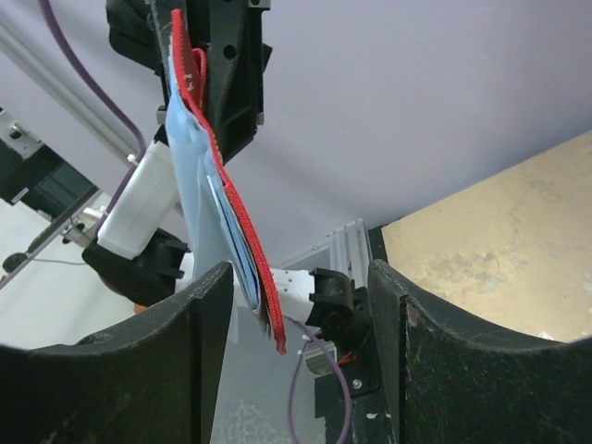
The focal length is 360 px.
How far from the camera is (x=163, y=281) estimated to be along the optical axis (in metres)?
0.477

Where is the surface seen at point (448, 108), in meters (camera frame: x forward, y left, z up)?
(0.657, -0.266, 0.215)

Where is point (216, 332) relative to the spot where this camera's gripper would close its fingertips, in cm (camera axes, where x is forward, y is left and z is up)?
(-3.1, 2.7, -1.9)

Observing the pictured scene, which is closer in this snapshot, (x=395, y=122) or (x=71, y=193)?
(x=395, y=122)

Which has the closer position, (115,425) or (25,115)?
(115,425)

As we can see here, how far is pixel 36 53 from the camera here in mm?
611

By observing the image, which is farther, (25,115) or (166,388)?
(25,115)

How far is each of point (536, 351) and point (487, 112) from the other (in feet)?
2.373

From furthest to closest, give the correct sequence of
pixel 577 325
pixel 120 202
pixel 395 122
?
pixel 395 122 > pixel 577 325 > pixel 120 202

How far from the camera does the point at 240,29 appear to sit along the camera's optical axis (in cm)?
22.0

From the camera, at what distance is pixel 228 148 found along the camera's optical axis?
250 mm

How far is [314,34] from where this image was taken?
58.9 centimetres

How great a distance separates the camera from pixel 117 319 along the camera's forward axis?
2.882 m

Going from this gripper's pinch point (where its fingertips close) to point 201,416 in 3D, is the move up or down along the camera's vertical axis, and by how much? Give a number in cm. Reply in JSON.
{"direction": "down", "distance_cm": 3.7}

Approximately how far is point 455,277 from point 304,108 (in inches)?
15.62

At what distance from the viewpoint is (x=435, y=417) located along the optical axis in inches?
2.96

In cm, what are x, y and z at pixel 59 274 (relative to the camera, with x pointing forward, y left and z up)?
(265.5, 179.2, -35.0)

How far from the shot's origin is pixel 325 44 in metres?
0.599

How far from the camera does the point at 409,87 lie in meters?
0.636

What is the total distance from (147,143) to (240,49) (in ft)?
1.886

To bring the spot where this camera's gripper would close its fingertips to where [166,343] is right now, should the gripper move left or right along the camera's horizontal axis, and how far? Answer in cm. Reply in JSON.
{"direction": "left", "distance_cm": 2.8}

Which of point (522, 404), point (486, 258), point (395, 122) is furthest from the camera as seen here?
point (395, 122)

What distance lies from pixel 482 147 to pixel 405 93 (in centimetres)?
19.3

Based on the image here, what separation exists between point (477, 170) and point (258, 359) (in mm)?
584

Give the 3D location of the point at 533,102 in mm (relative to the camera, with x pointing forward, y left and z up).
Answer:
(641, -413, 223)

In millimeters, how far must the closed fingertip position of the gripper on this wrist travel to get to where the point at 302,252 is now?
738

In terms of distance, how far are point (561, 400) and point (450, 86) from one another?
68.6cm
